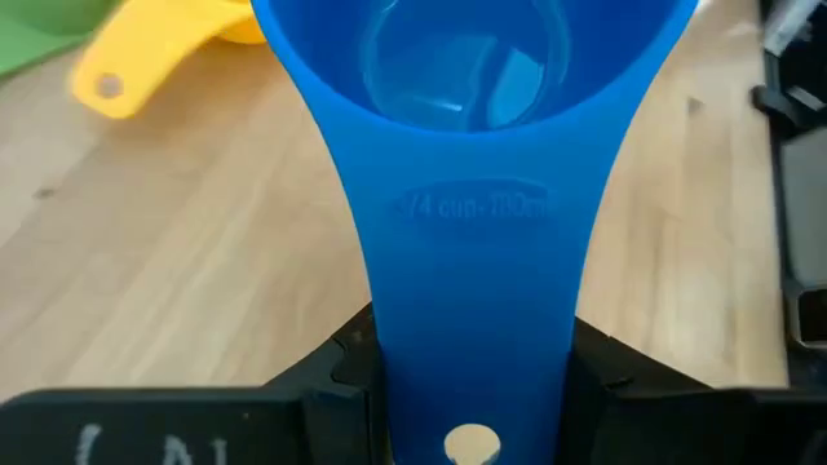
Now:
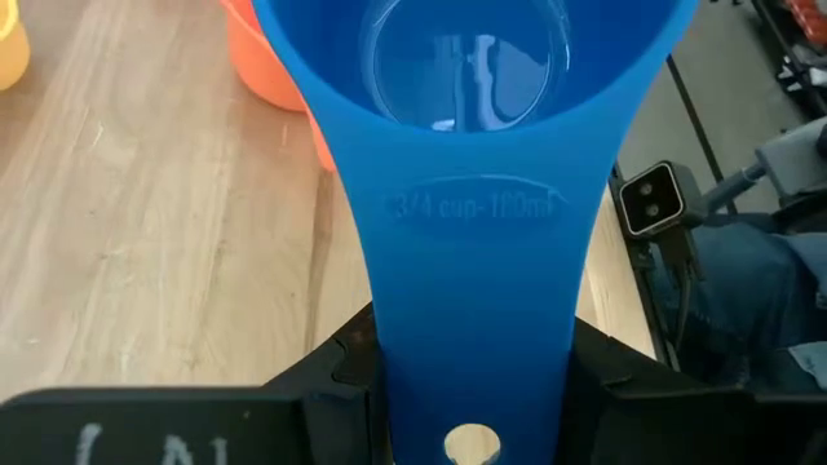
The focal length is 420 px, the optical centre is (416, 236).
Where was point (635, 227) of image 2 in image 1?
[807, 339]
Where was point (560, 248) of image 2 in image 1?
on the gripper
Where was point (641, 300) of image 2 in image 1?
hidden
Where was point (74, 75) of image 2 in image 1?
hidden
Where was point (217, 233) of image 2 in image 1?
hidden
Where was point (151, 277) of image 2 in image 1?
[339, 235]
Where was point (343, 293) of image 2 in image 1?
hidden
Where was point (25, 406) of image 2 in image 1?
on the gripper
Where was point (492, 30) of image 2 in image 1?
moved
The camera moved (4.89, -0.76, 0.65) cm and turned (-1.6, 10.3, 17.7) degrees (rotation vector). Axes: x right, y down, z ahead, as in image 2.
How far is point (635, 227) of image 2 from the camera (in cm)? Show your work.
Same point in image 1: (807, 339)
Lens distortion: small
Without the rotation = (807, 339) rotated by (1.6, -10.3, -17.7) degrees = (694, 218)
Shift in x = 694 - 635 = 59 px
Pixels from centre = 694 - 416 = 278 px
Depth = (focal length * move right - pixels from centre * move ahead) / shift = (420 * 4.89 - 278 * 0.65) / 59 = (2053.8 - 180.7) / 59 = 1873.1 / 59 = 31.7 cm
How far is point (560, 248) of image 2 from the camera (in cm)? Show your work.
Same point in image 1: it moves with the camera, so can't triangulate
Depth by eye ~ 6.8 cm
